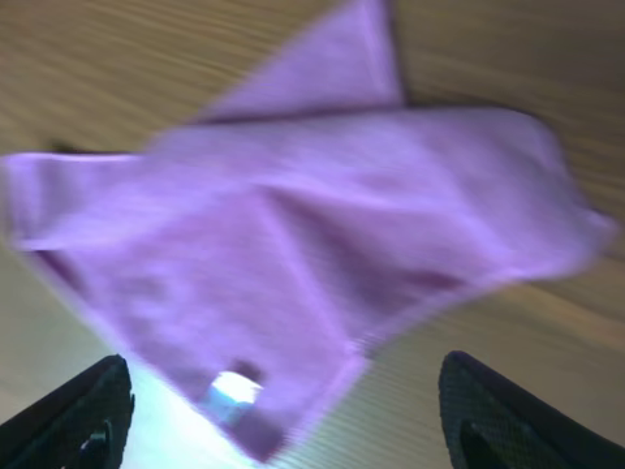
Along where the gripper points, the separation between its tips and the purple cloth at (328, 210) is 16.4 centimeters.
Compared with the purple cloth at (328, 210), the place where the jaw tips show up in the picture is lower.
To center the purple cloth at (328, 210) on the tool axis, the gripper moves 3.0 centimeters right and 2.2 centimeters down.
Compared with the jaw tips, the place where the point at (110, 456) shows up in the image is lower.
